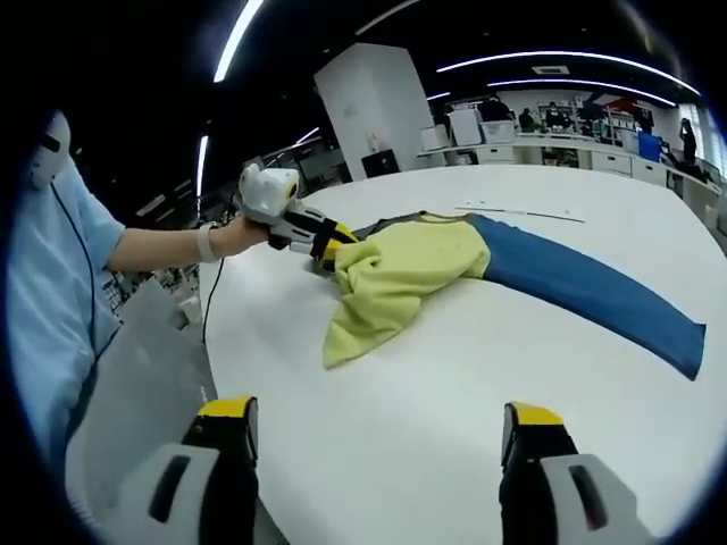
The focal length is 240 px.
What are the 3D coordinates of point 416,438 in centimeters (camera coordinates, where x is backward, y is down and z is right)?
(-14.3, 10.4, 2.8)

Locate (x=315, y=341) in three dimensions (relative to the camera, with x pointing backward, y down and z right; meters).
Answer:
(-0.270, 0.059, -0.071)

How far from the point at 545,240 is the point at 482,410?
26.9cm

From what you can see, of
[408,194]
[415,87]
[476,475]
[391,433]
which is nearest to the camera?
[476,475]

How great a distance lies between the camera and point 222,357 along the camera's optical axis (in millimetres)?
301

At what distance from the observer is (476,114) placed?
1740 mm

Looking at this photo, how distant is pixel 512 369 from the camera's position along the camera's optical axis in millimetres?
160

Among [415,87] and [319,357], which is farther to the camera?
[415,87]

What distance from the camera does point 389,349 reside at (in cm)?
22.6

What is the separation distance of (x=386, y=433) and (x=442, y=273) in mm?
172

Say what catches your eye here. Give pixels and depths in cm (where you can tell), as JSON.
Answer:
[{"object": "blue template", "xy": [591, 290]}, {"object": "white square pillar", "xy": [369, 108], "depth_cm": 224.9}, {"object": "white round-edged table", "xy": [454, 386], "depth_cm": 16.9}]

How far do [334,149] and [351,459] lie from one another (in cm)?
388.4

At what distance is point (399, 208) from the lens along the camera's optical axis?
0.62 meters

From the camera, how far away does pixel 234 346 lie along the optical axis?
1.030 ft

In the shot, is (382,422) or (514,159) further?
(514,159)

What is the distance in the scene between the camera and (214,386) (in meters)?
0.26

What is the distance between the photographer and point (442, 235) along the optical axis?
1.248ft
